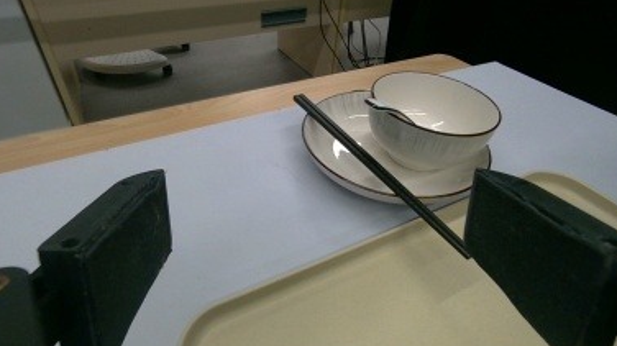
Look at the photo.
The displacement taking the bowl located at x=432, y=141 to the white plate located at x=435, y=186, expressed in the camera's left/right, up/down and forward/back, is 19mm right, 38mm down and 38mm forward.
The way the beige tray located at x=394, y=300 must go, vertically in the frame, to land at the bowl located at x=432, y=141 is up.
